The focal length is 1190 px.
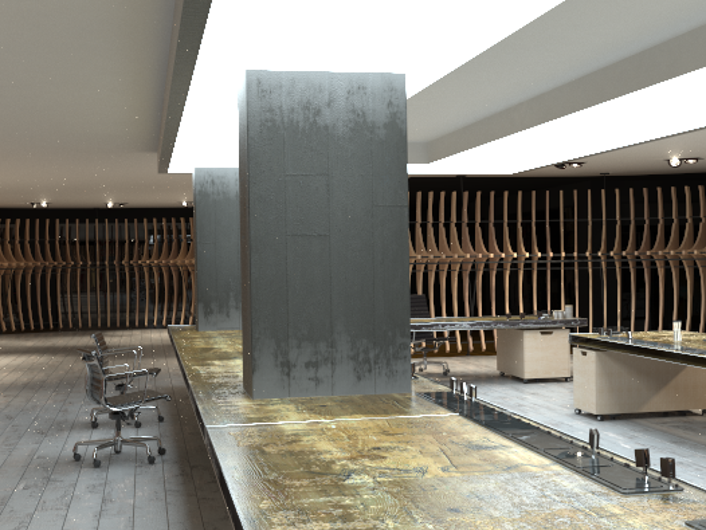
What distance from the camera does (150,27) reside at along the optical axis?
6.59 m

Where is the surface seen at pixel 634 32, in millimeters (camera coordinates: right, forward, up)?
(1610, 6743, 1330)

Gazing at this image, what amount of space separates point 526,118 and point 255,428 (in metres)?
5.02

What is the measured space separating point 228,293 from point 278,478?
30.0ft

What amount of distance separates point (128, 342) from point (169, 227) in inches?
293

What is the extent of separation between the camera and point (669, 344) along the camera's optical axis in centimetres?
973

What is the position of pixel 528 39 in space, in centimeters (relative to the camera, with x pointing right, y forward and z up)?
(103, 694, 132)

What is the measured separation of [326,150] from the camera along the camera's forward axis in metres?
6.59

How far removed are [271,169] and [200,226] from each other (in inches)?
265

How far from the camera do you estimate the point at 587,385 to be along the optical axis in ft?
35.4

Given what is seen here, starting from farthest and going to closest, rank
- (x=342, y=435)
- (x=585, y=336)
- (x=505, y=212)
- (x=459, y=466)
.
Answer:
(x=505, y=212)
(x=585, y=336)
(x=342, y=435)
(x=459, y=466)

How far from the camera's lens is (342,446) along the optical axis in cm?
481

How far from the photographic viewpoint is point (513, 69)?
316 inches

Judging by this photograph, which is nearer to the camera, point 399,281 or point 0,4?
point 0,4

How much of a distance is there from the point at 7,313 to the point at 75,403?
17.0 metres

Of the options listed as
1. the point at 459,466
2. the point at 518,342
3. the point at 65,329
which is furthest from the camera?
the point at 65,329

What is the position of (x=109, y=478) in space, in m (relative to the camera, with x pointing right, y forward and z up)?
(-1.69, 8.41, -1.49)

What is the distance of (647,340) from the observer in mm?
10247

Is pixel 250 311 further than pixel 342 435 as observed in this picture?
Yes

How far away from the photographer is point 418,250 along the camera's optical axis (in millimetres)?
18065

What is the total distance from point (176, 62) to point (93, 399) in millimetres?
3865

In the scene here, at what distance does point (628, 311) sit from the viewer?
2248cm

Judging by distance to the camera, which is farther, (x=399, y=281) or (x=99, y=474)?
(x=99, y=474)
